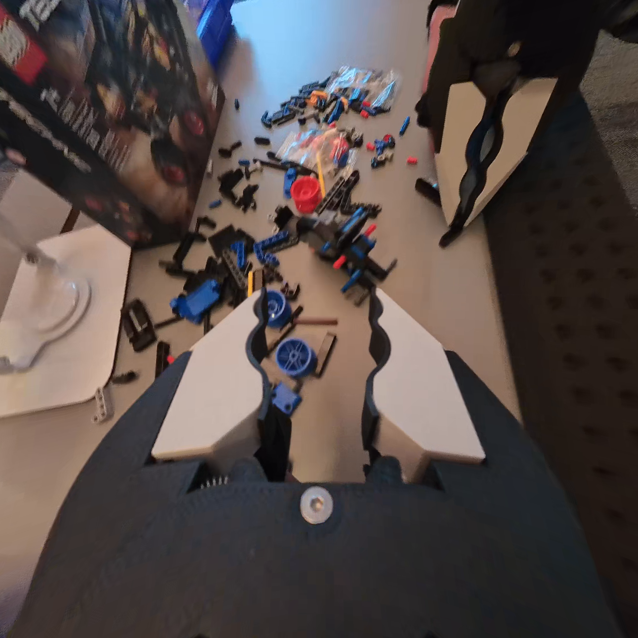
Operator: Which is at less depth: the spot at pixel column 282, row 224 or the spot at pixel column 346, row 0? Tell me briefly.
Robot: Closer: the spot at pixel column 282, row 224
Operator: How much distance separates the camera from the spot at pixel column 35, row 85? Tell me briefly.
Robot: Depth: 17.7 cm.
Operator: How much further away from here is the spot at pixel column 264, row 12 than the spot at pixel column 18, row 494? Tell me briefly.
Robot: Approximately 22.8 cm.
